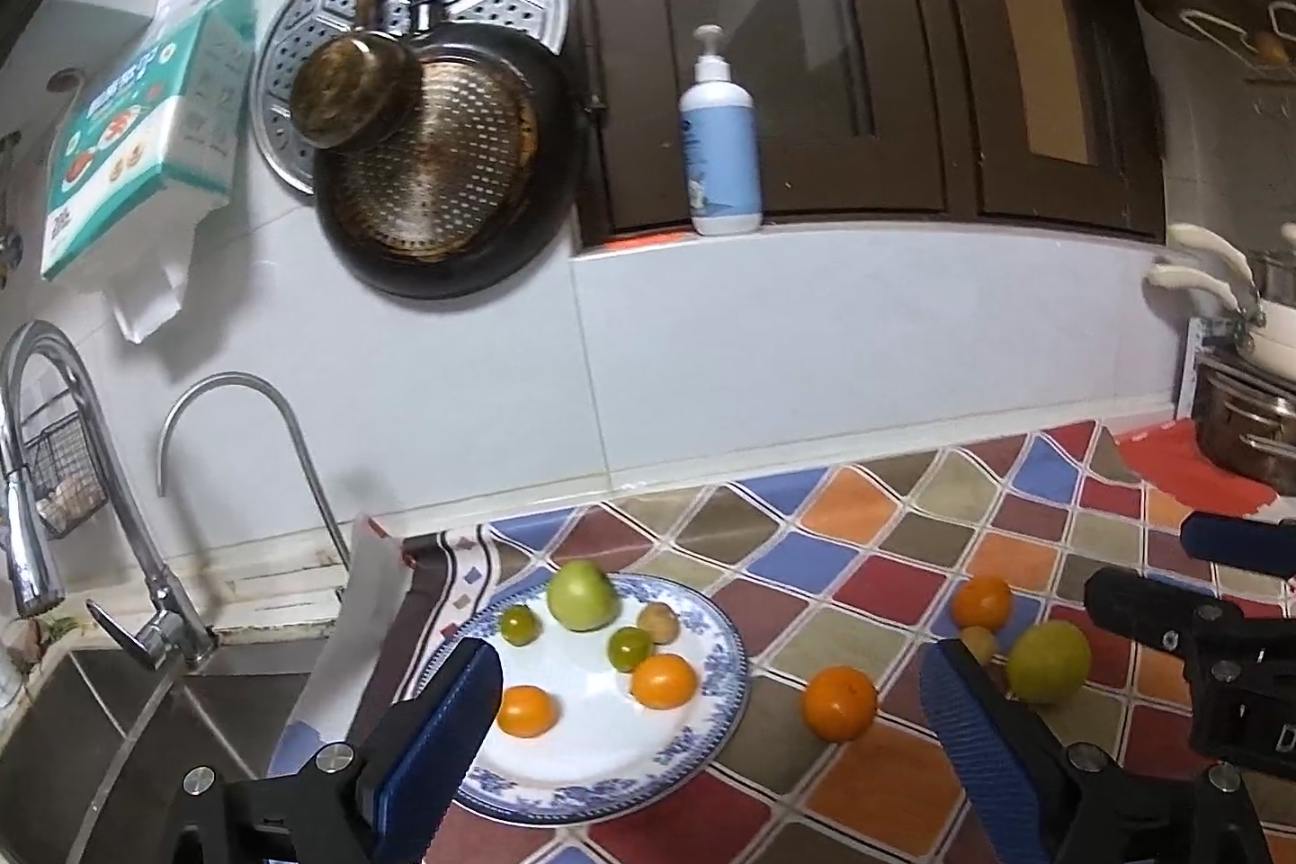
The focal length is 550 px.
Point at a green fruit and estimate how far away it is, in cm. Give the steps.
Pixel: (584, 601)
Endpoints: (562, 566), (599, 628)
Span in the image = √((599 - 562)² + (628 - 566)²) = 72 px
Physical span ≈ 4.9 cm
Depth = focal length · physical span / span in the image = 550 · 4.9 / 72 = 37.4 cm
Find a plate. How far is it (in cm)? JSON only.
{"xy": [609, 754], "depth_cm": 27.8}
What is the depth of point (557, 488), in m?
0.475
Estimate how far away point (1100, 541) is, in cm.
39.1
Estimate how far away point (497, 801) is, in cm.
23.9
